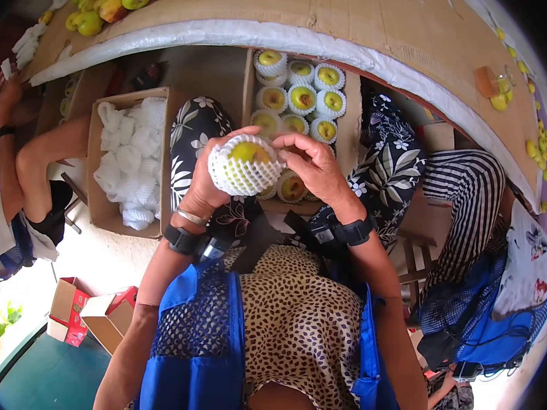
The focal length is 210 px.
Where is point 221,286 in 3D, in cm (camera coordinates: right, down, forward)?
(-5.6, 9.0, 21.4)

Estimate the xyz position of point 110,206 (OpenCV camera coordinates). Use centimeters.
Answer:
(-51.3, -0.1, 51.7)

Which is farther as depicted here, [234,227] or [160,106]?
[160,106]

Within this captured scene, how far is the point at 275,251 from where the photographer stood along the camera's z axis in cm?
32.8

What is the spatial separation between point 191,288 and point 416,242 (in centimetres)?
83.3

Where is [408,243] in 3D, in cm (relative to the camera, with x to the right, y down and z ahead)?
(53.2, 14.5, 68.9)

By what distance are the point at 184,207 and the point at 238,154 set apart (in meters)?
0.105

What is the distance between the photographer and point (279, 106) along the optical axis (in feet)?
1.656

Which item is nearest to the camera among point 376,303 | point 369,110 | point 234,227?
point 376,303

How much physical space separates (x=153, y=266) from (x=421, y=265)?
91.1 cm

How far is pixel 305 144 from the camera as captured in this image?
10.57 inches

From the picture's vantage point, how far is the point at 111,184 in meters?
0.470

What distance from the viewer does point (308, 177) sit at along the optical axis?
0.861 ft

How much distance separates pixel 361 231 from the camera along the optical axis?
275mm

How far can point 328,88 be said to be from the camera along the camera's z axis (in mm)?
478

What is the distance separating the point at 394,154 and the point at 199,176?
35.4 centimetres

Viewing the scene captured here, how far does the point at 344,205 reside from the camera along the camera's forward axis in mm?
271

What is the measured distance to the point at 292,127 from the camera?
55.4 cm

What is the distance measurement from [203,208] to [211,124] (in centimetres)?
17.8

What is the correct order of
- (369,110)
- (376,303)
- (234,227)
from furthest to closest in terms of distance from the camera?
(369,110), (234,227), (376,303)

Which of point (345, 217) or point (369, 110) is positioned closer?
point (345, 217)

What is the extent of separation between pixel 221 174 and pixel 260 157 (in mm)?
52
